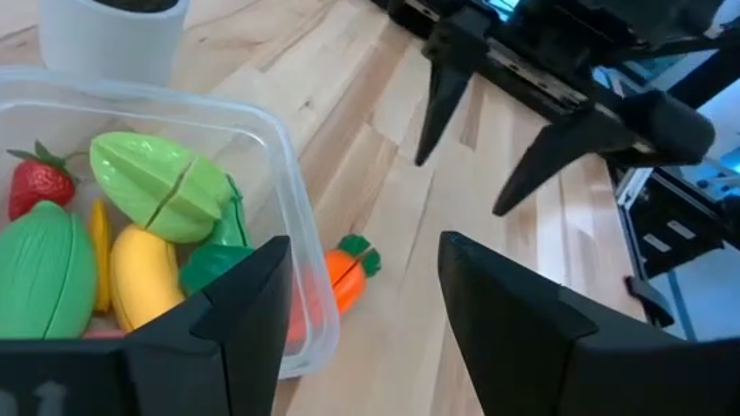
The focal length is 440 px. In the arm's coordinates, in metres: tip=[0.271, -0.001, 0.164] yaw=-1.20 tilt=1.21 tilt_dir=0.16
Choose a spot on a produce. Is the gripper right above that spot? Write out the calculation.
Produce: pixel (141, 248)
Spot straight below the gripper: below the image
Error right in the image ≈ -0.048 m
Error up in the image ≈ 0.072 m
Image right, in the arm's axes = (cos(yaw), sin(yaw)) = (cos(-1.20), sin(-1.20)) = (0.362, -0.932)
Image up, in the arm's axes = (-sin(yaw), cos(yaw)) = (0.932, 0.362)
Move = error right × image right + error up × image up = -0.048 × (0.362, -0.932) + 0.072 × (0.932, 0.362) = (0.050, 0.071) m
Target = tip + move = (0.271, -0.001) + (0.050, 0.071) = (0.321, 0.070) m
Distance to move = √(0.050² + 0.071²) = 0.087 m
Lined up (within 0.02 m)? 0.087 ≥ 0.02, so no
